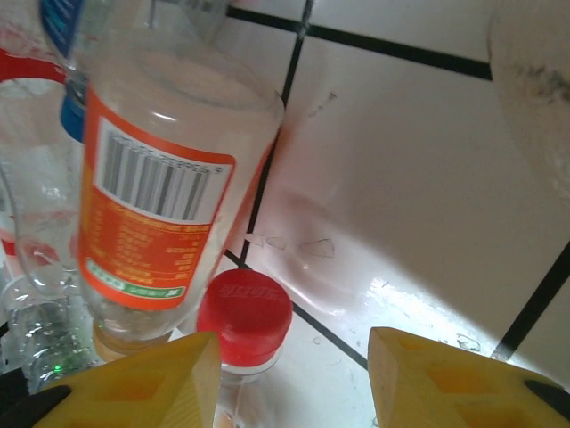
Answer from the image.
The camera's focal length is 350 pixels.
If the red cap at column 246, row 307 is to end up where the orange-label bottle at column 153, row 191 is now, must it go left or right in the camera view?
left

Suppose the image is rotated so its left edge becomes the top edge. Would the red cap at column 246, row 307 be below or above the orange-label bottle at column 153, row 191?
below

